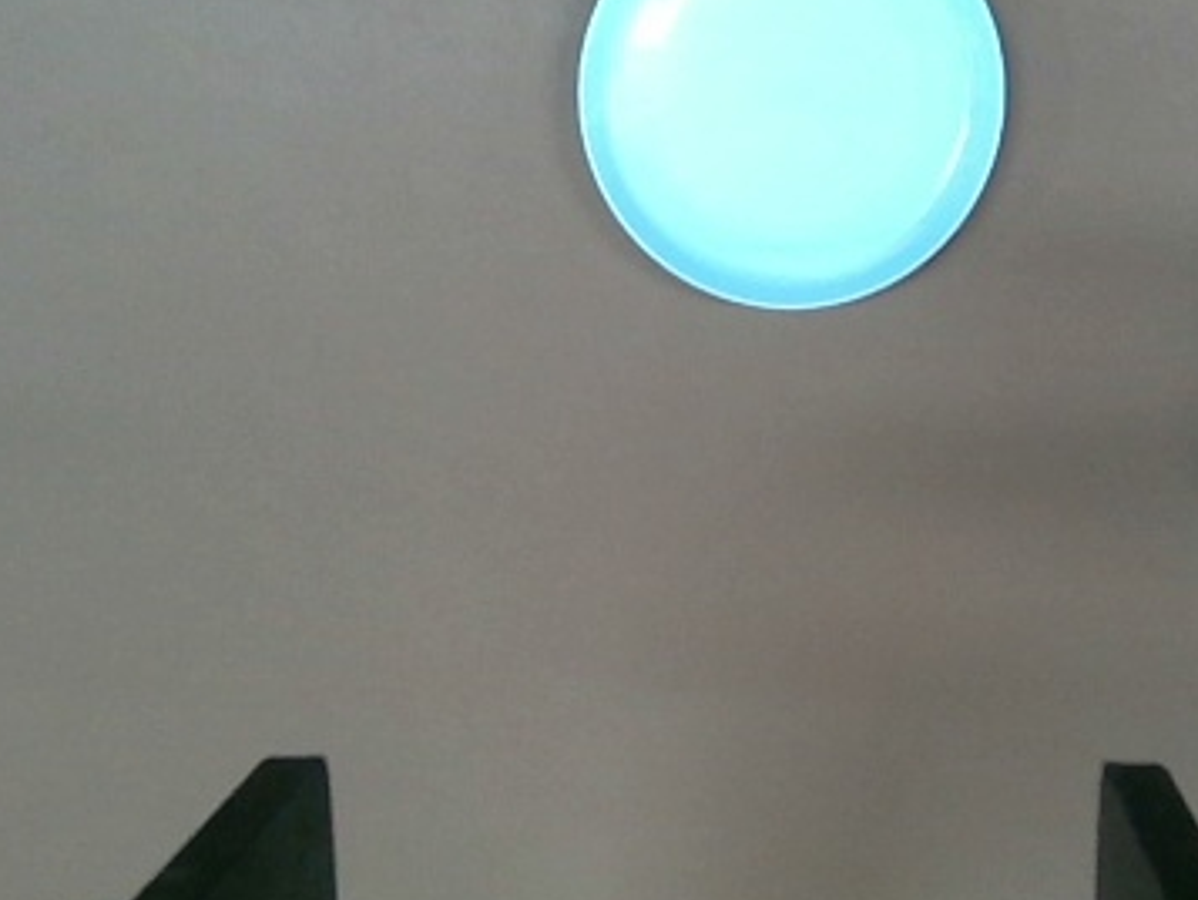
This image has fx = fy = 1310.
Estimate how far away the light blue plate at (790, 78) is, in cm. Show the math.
Real size ≈ 18.6 cm
Opposite edges: (578, 92), (1005, 92)
Apparent size = 1005 - 578 = 427 px
Distance = focal length × real size / apparent size = 1310 × 18.6 / 427 = 57.1 cm
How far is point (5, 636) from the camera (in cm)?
63.0
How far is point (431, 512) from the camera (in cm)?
62.1
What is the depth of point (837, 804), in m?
0.654
